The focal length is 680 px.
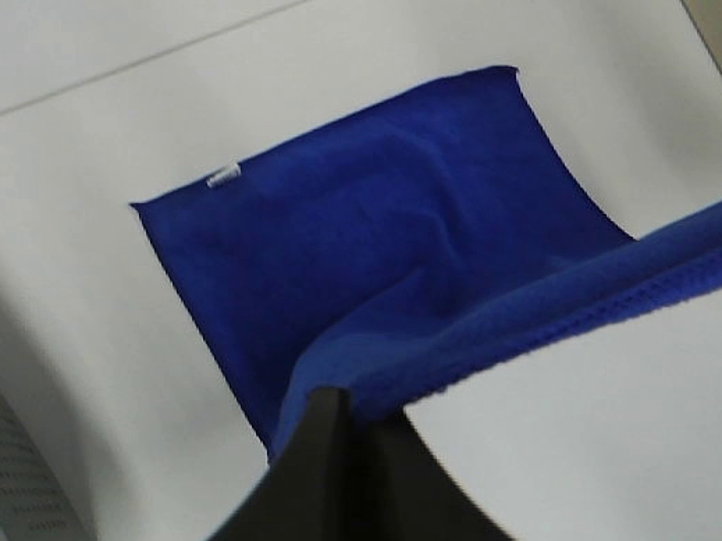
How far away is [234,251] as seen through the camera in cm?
52.1

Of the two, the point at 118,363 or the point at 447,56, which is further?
the point at 447,56

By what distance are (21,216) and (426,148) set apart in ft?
1.05

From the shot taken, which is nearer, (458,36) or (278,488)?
(278,488)

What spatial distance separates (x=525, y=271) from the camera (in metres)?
0.54

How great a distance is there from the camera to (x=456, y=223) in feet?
1.81

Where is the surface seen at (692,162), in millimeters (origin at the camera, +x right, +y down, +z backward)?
(286, -94, -602)

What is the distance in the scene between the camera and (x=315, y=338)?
0.51 metres

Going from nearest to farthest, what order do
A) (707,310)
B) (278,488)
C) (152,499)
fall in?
(278,488), (152,499), (707,310)

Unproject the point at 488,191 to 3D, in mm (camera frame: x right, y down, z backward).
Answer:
(105, -65, -567)

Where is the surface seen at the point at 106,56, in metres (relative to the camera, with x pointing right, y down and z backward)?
(-0.210, -0.177, -0.563)

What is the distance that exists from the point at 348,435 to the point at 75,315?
44.6 cm

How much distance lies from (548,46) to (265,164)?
282 millimetres

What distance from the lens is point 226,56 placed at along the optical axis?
578 mm

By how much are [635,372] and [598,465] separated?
7.8 cm

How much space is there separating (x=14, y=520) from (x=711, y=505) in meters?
0.46

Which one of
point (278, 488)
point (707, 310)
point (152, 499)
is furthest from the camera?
point (707, 310)

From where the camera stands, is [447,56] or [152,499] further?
[447,56]

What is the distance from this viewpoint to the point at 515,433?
0.51m

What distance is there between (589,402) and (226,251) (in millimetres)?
296

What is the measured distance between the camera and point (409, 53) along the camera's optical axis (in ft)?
1.97

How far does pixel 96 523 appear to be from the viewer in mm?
455

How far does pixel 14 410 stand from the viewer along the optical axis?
0.47 m
